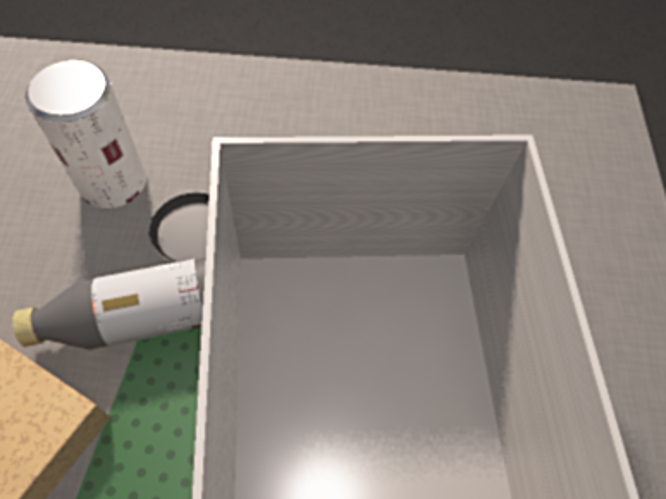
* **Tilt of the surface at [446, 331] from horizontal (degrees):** 0
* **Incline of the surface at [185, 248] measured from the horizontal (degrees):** 0
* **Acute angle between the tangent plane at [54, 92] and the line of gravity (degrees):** 90
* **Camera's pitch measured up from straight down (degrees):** 32
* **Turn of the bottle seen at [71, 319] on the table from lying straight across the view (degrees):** 15
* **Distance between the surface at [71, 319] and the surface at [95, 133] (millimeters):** 152
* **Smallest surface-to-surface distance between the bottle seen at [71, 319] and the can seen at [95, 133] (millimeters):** 94
